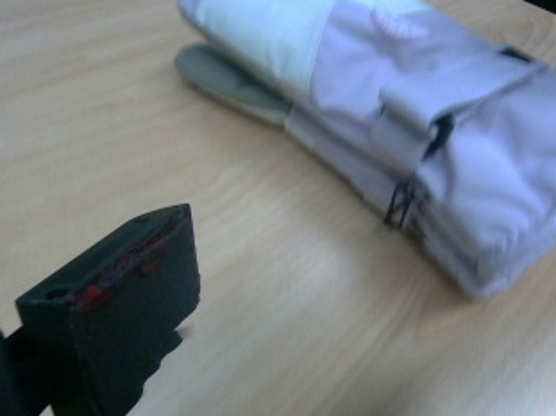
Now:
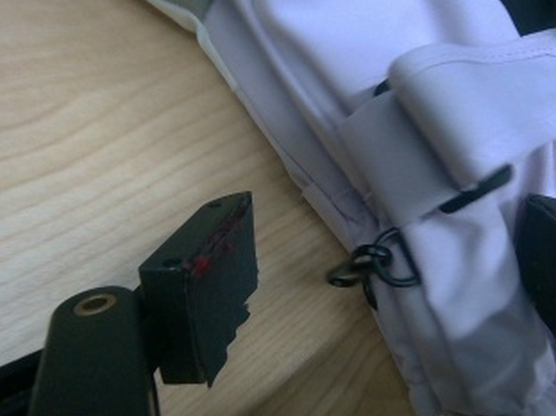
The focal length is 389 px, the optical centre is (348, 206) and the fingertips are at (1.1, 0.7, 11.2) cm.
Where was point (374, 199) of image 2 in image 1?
[400, 172]
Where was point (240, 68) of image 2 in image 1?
[313, 135]
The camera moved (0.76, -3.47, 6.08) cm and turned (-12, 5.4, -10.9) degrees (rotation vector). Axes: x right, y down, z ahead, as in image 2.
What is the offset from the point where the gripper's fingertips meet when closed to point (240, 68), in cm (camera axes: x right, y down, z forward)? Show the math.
Same point in image 1: (313, 135)
Lens distortion: small
With the camera's turn undone = (313, 135) rotated by (12, -5.4, 10.9) degrees = (296, 36)
Disparity in x = 296 - 240 = 56 px
Pixels from centre = 296 - 348 = -52 px
Depth = (focal length * move right - pixels from centre * move ahead) / disparity = (389 * 0.76 - (-52) * 6.08) / 56 = (295.64 - (-316.16)) / 56 = 611.8 / 56 = 10.9 cm
Right of the camera = (x - centre x) * depth / focal length = (240 - 348) * 10.9 / 389 = -3.0 cm
Down from the camera = (y - centre y) * depth / focal length = (68 - 206) * 10.9 / 389 = -3.9 cm
Offset = (right, down, depth) - fingertips = (-3.0, -3.9, 10.9) - (1.1, 0.7, 11.2) = (-4.1, -4.6, -0.3) cm
Between the fingers? no
